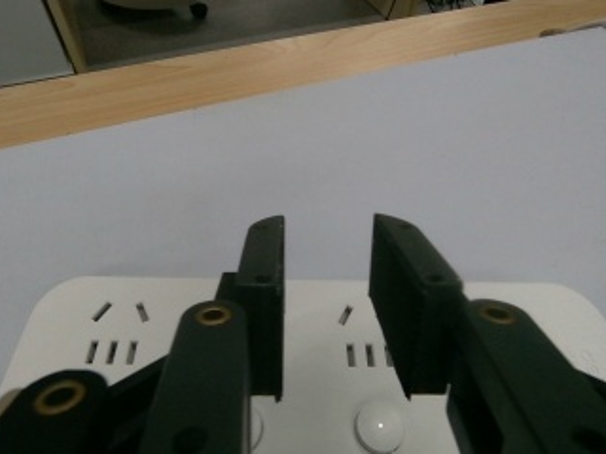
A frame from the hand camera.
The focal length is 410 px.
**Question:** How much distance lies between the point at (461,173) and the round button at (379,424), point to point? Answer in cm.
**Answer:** 16.1

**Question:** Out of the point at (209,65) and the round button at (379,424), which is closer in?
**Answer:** round button at (379,424)

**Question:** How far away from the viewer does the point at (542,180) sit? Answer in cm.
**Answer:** 23.9

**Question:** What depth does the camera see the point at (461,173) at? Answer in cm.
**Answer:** 23.8

